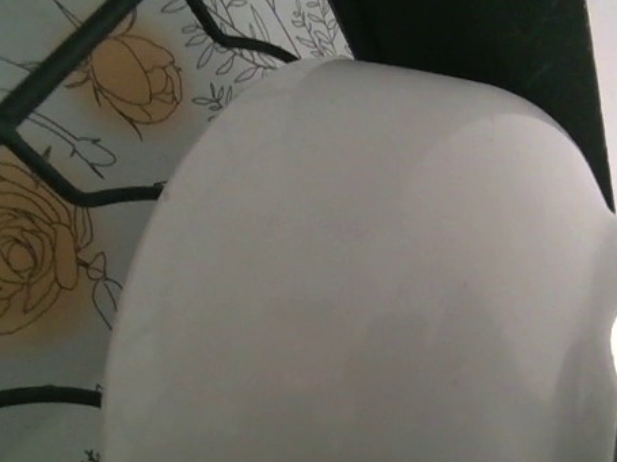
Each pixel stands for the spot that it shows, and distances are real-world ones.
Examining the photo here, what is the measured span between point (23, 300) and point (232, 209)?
47 mm

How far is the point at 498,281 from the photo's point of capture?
0.08 meters

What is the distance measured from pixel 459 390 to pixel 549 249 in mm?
25

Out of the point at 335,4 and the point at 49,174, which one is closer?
the point at 49,174

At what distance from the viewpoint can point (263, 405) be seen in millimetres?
69

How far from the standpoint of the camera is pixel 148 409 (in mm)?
71

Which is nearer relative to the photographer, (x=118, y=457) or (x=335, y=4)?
(x=118, y=457)

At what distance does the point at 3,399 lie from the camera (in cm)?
9.9

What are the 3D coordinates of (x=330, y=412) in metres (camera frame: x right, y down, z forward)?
(0.003, 0.022, 0.069)

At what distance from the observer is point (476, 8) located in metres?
0.11

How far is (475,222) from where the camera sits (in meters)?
0.08

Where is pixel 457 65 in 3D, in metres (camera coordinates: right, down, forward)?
(0.031, -0.034, 0.118)

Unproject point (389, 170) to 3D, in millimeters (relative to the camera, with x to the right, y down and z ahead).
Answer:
(11, -8, 78)

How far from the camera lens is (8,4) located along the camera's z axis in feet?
0.32

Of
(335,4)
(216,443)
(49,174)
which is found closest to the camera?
(216,443)

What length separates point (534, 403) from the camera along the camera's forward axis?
7.3cm

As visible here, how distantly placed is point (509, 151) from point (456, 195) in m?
0.01

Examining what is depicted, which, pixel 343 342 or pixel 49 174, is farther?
pixel 49 174

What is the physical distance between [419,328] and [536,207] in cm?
2.7

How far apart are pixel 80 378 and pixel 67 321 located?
0.01 m

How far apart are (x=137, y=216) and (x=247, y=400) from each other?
58 millimetres

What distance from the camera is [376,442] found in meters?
0.07

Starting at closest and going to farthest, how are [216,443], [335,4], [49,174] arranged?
1. [216,443]
2. [49,174]
3. [335,4]
